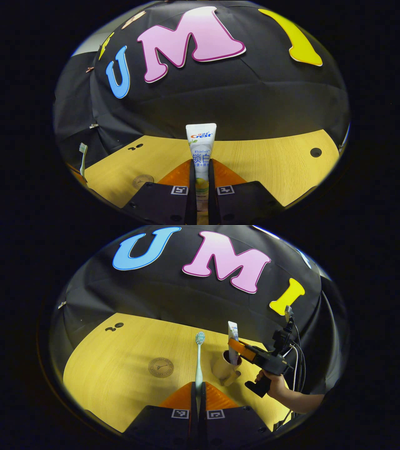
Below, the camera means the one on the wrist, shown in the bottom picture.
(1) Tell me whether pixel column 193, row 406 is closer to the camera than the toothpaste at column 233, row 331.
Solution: yep
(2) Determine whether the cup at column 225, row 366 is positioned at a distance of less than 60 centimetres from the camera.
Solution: yep
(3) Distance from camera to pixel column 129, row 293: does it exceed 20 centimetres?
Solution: yep
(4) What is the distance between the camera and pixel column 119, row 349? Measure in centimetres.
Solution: The depth is 30.6 centimetres.
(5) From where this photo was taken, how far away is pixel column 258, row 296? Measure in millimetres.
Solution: I'd say 411 millimetres.
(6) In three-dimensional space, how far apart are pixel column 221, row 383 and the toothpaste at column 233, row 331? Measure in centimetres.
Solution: Somewhere around 21.1 centimetres.
